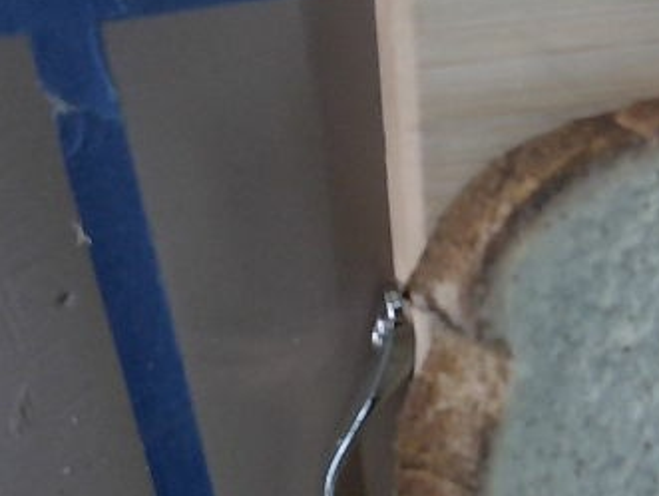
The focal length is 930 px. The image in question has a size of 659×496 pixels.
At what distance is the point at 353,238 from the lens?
154mm

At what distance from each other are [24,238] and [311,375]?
0.168ft

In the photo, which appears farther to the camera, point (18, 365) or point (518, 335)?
point (18, 365)

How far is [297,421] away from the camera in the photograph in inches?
6.42

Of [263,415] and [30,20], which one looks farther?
[263,415]

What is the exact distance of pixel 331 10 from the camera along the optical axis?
0.467 ft

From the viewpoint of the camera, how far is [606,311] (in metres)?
0.13

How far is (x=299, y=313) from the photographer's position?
157mm

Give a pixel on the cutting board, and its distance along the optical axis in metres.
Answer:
[598,0], 0.132 metres

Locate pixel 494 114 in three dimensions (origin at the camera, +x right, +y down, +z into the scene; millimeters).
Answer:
(24, -19, 134)

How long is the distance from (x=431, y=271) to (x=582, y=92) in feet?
0.11

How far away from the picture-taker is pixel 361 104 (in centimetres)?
14.8

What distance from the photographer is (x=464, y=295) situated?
13.0 centimetres

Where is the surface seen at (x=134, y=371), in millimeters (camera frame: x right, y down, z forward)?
(-33, 21, 157)

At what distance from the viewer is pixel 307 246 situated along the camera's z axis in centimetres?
15.3

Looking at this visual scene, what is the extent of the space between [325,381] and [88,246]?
0.149 feet

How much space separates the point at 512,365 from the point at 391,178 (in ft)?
0.11
